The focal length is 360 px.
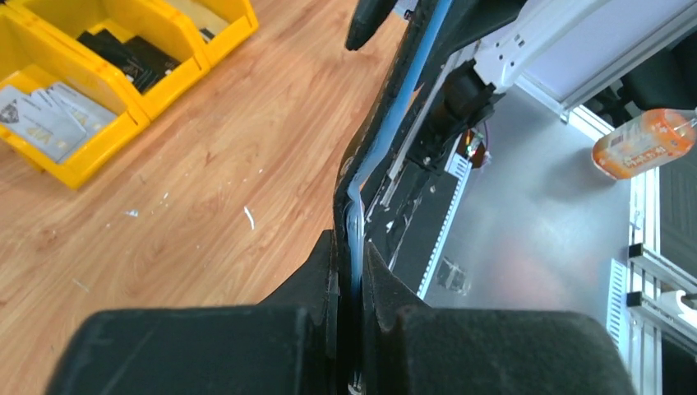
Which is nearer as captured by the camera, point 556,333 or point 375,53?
point 556,333

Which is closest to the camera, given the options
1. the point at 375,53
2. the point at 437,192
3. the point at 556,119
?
the point at 437,192

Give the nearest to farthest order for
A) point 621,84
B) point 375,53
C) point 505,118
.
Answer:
point 375,53 < point 505,118 < point 621,84

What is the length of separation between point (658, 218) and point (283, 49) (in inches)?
34.50

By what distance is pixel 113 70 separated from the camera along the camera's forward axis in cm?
40.3

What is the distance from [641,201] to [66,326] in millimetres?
1043

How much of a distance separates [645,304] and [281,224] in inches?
26.00

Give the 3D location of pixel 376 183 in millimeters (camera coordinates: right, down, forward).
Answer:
(35, -27, 564)

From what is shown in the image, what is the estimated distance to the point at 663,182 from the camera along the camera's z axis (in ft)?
7.95

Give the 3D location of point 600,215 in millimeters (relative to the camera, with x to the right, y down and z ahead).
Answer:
(503, 29, 720)

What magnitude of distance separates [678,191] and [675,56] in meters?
0.93

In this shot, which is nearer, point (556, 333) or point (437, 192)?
point (556, 333)

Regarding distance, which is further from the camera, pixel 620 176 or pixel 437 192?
pixel 620 176

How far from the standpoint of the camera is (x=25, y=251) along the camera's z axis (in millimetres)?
375

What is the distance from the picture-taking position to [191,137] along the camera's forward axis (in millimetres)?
487

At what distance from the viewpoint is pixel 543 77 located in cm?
80.8

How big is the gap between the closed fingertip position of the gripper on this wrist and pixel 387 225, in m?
0.39

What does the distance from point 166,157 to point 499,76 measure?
1.534ft

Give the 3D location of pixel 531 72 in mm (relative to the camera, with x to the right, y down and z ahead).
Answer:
(408, -296, 814)

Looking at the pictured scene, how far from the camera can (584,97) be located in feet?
2.56

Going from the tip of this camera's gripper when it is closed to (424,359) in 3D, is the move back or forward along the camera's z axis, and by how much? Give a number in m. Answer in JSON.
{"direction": "back", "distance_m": 0.118}

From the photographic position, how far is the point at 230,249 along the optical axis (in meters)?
0.45

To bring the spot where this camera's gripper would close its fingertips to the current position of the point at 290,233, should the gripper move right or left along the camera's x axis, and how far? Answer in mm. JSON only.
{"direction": "left", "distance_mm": 87}

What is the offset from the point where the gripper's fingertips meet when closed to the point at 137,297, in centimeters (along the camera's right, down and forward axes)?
(-24.2, 8.9, 24.5)

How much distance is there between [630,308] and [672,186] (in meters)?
2.50

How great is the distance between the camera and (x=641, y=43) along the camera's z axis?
663mm

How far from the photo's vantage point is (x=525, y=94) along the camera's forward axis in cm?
79.3
